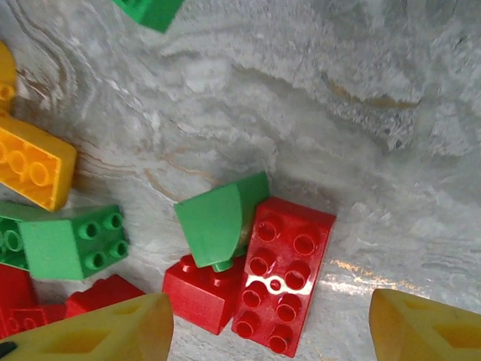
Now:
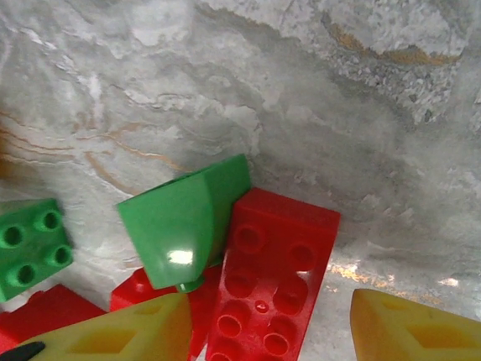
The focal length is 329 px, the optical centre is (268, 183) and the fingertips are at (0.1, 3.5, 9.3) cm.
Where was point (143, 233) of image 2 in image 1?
[192, 226]
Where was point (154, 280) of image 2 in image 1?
[197, 261]
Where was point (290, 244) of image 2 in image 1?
[297, 237]
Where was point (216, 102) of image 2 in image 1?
[245, 133]
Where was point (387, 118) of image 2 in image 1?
[369, 146]
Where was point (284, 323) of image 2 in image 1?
[292, 297]
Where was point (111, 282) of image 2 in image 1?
[156, 272]
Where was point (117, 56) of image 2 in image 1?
[173, 99]
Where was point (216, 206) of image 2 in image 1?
[244, 208]
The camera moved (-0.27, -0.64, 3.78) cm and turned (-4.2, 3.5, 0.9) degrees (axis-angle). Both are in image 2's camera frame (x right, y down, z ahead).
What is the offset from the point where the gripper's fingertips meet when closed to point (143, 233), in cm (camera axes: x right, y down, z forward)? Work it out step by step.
Same point in image 1: (192, 226)
Lens distortion: small
With the camera's turn undone = (192, 226) rotated by (4.2, -3.5, -0.9) degrees = (172, 204)
Parallax in x = 172 − 143 = 29 px
Pixels from centre = 172 − 268 = -96 px
Depth = (focal length × move right − pixels from centre × move ahead) / parallax = (329 × (-0.27) − (-96) × 3.78) / 29 = (-88.83 − (-362.88)) / 29 = 274.05 / 29 = 9.5 cm
Right of the camera = (x − centre x) × depth / focal length = (143 − 268) × 9.5 / 329 = -3.6 cm
Down from the camera = (y − centre y) × depth / focal length = (233 − 183) × 9.5 / 329 = 1.4 cm
From the fingertips = (right, down, depth) − fingertips = (-3.6, 1.4, 9.5) − (0.1, 3.5, 9.3) = (-3.7, -2.1, 0.2) cm
Between the fingers? no
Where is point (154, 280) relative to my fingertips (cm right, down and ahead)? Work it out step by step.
Same point in image 1: (197, 261)
Lens distortion: small
With the camera's turn undone = (197, 261) rotated by (4.2, -3.5, -0.9) degrees = (178, 238)
Parallax in y = 238 − 280 = -42 px
Pixels from centre = 238 − 183 = 55 px
Depth = (focal length × move down − pixels from centre × move ahead) / parallax = (329 × (-0.64) − 55 × 3.78) / (-42) = (-210.56 − 207.9) / (-42) = -418.46 / (-42) = 10.0 cm
Right of the camera = (x − centre x) × depth / focal length = (154 − 268) × 10.0 / 329 = -3.5 cm
Down from the camera = (y − centre y) × depth / focal length = (280 − 183) × 10.0 / 329 = 2.9 cm
From the fingertips = (right, down, depth) − fingertips = (-3.5, 2.9, 10.0) − (0.1, 3.5, 9.3) = (-3.6, -0.6, 0.7) cm
Between the fingers? maybe
